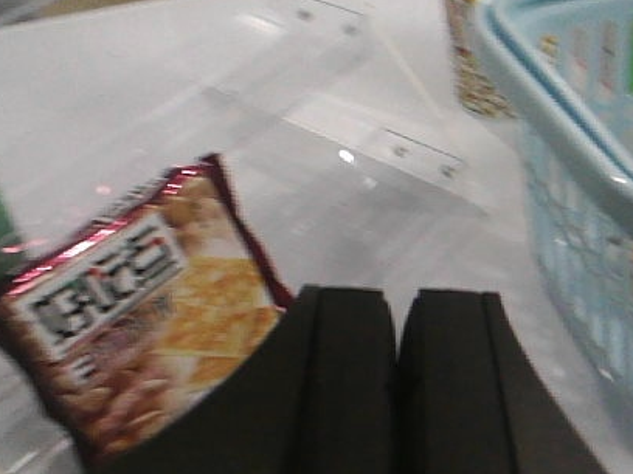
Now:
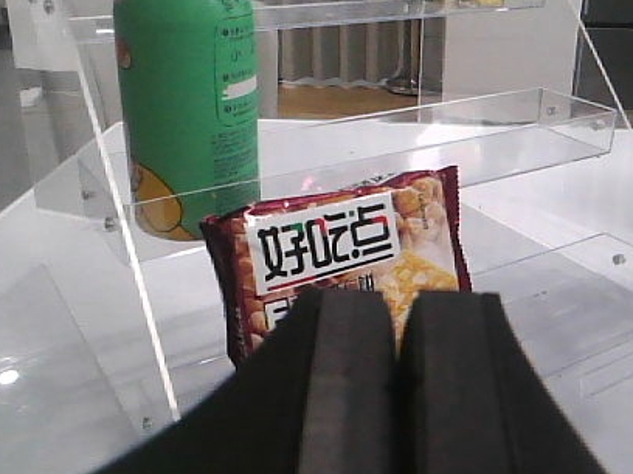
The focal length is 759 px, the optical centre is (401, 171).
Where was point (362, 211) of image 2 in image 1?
[133, 242]
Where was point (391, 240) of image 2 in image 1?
[174, 255]
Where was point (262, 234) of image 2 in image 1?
[37, 306]
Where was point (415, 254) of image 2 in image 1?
[202, 257]
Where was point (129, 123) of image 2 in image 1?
out of view
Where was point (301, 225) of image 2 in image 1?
[74, 282]
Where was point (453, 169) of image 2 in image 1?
[217, 157]
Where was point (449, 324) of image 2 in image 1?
on the gripper
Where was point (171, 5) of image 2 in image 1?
out of view
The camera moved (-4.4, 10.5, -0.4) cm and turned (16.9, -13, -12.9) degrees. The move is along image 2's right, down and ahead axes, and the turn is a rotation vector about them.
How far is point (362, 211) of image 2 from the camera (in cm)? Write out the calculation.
Same point in image 1: (133, 242)
Lens distortion: small
Corrected for the turn = (133, 242) rotated by (-16.9, 13, 12.9) degrees = (270, 424)
Shift in y = 424 - 211 = 213 px
Pixels from centre = 424 - 171 = 253 px
Depth = (focal length * move down - pixels from centre * move ahead) / shift = (759 * 10.5 - 253 * (-0.4)) / 213 = (7969.5 - (-101.2)) / 213 = 8070.7 / 213 = 37.9 cm
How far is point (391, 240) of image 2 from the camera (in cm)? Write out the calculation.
Same point in image 1: (174, 255)
Lens distortion: small
Corrected for the turn = (174, 255) rotated by (-16.9, 13, 12.9) degrees = (304, 449)
Shift in y = 449 - 240 = 209 px
Pixels from centre = 449 - 171 = 278 px
Depth = (focal length * move down - pixels from centre * move ahead) / shift = (759 * 10.5 - 278 * (-0.4)) / 209 = (7969.5 - (-111.2)) / 209 = 8080.7 / 209 = 38.7 cm
